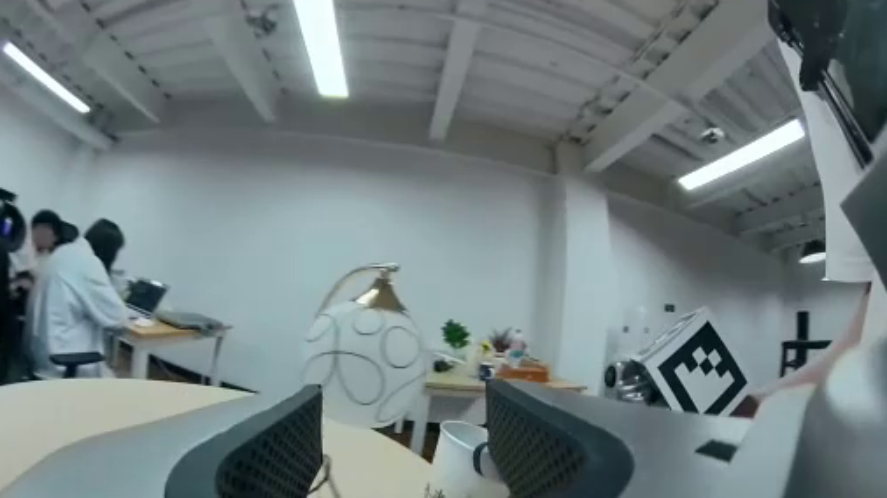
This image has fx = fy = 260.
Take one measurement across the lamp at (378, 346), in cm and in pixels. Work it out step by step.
True span ≈ 11.7 cm
Endpoints: (302, 346), (425, 346)
Apparent span = 425 - 302 = 123 px
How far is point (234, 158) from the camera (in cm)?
242.7
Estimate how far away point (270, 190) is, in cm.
239.7
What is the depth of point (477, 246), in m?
2.482
